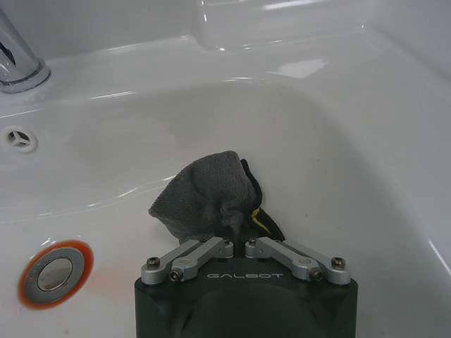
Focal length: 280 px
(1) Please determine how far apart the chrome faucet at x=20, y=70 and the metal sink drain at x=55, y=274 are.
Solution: I'd say 0.206 metres.
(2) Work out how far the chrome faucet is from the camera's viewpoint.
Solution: 0.268 metres.
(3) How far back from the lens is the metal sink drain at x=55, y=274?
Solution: About 0.276 metres.
